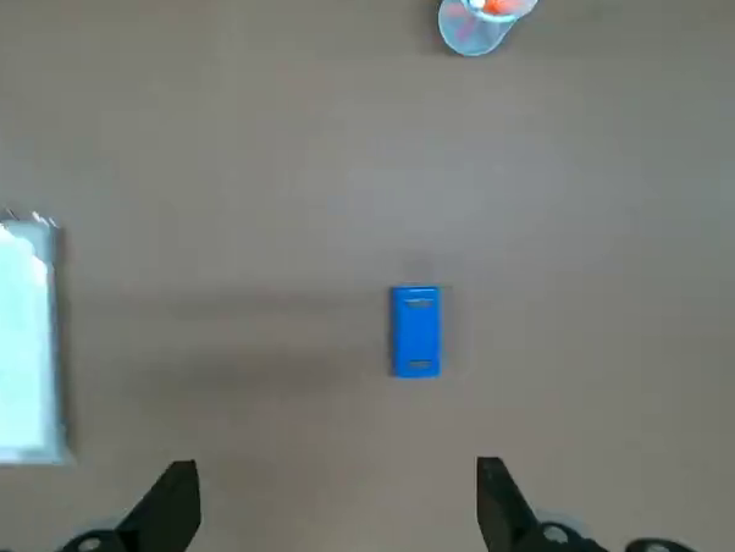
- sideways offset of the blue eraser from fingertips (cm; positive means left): -6.5
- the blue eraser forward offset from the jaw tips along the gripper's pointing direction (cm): 40.1
